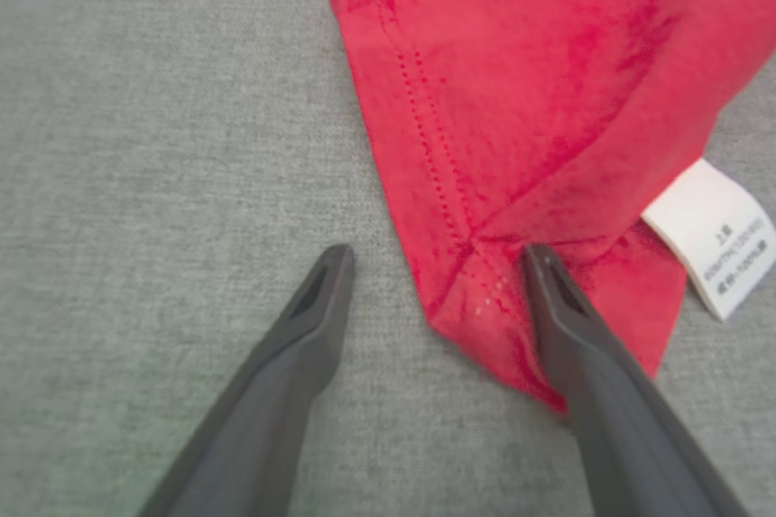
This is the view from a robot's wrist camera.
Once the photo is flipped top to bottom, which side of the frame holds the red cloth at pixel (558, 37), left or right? Right
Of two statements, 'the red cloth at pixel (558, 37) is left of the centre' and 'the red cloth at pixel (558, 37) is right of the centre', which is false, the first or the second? The first
